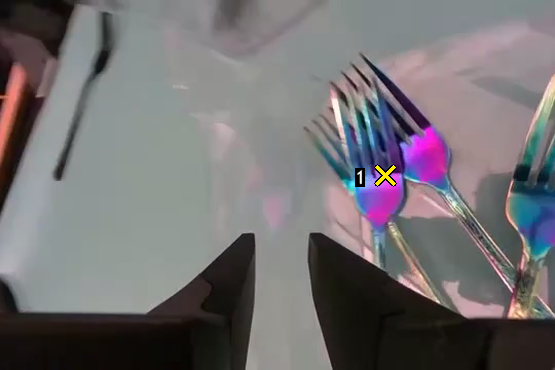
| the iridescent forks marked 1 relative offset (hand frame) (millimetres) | right: 56; up: 6; forward: 58 |
